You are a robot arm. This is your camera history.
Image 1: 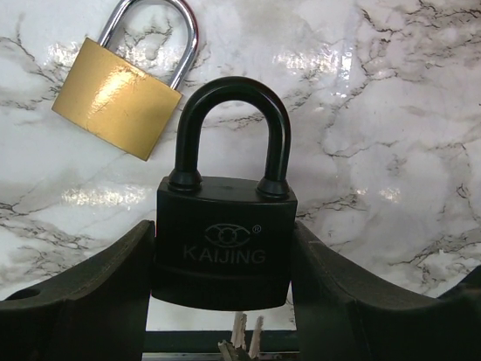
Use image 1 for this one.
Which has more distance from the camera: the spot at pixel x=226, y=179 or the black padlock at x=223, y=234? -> The spot at pixel x=226, y=179
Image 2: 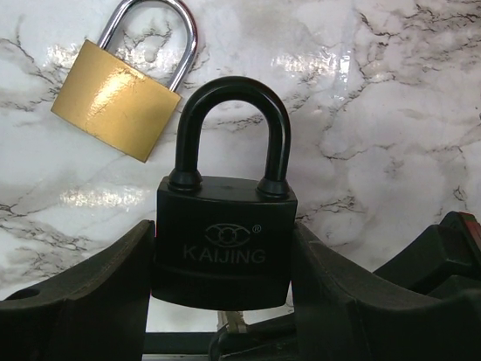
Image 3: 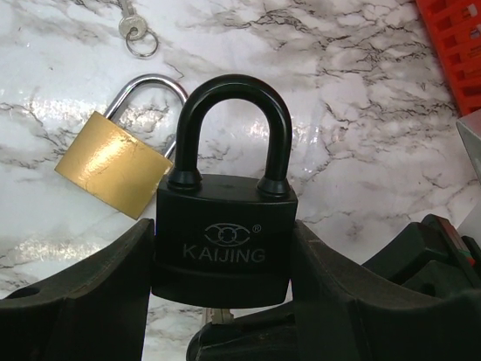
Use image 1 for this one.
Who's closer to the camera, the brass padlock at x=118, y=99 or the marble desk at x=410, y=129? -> The brass padlock
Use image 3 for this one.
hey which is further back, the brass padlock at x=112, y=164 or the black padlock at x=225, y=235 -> The brass padlock
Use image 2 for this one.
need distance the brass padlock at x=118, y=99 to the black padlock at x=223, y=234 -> Approximately 5.2 inches
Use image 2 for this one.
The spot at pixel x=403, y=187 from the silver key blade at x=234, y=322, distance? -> Approximately 6.8 inches
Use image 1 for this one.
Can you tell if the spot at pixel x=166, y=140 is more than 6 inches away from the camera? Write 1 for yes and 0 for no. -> 1
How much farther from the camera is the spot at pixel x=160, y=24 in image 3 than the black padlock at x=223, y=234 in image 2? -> 5.1 inches
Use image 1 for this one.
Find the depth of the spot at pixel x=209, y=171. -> Approximately 9.6 inches
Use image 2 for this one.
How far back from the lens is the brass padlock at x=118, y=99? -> Approximately 8.3 inches
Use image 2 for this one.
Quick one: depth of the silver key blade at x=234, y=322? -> Approximately 6.7 inches
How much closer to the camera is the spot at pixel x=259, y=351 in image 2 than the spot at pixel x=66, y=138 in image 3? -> 3.4 inches
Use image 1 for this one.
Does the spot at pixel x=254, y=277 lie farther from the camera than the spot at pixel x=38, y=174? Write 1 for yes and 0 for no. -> 0
